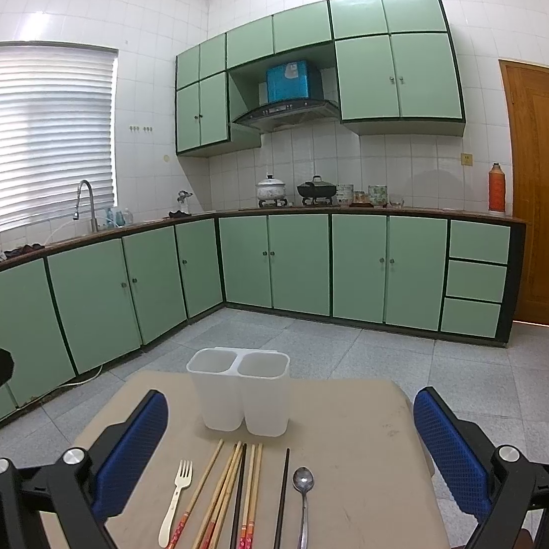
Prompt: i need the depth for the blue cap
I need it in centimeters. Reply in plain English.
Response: I can't find the blue cap in this picture.

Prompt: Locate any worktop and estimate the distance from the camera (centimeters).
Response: (365, 442), 43 centimeters

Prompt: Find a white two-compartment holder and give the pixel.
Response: (241, 387)

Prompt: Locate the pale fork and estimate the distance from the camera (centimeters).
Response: (176, 499), 32 centimeters

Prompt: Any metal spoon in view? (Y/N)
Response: Y

